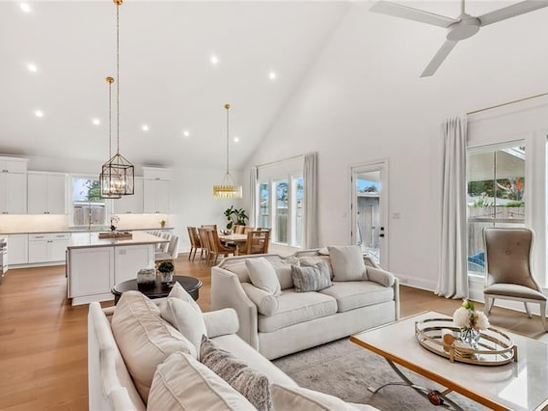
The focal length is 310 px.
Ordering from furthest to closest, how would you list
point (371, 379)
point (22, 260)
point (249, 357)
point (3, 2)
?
point (22, 260)
point (3, 2)
point (371, 379)
point (249, 357)

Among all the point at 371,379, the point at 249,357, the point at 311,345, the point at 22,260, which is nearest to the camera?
the point at 249,357

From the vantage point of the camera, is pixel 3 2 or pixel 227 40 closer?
pixel 3 2

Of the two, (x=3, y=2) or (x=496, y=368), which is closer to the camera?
(x=496, y=368)

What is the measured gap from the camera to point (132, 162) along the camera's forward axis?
879 centimetres

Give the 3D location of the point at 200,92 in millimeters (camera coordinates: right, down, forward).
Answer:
(-1655, -2535, 6921)

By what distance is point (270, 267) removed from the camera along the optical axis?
10.2 ft

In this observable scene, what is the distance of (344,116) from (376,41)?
4.80 ft

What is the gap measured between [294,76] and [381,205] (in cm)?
365

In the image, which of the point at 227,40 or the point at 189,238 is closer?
the point at 227,40

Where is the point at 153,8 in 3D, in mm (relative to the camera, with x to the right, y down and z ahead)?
(-1916, -3142, 4910)

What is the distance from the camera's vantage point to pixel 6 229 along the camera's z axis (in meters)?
7.17

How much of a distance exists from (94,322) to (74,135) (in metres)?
7.21

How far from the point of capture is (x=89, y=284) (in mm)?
4433

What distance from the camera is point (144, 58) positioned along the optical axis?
5.80 meters

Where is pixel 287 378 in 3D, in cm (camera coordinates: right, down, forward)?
(7, 92, 166)

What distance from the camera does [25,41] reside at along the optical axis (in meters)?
4.96

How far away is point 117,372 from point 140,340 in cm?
20

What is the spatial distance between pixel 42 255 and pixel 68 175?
6.59 ft

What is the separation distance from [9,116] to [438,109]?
8.30m

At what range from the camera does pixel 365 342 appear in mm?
2216

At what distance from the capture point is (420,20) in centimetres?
287

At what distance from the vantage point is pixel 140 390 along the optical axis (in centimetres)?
123
